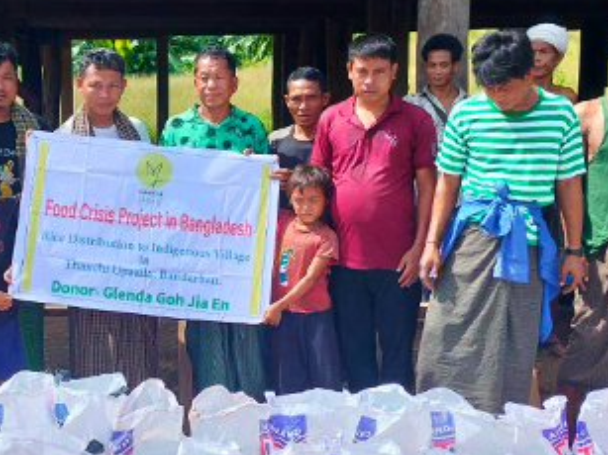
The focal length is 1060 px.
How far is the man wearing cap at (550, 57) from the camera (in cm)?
508.2
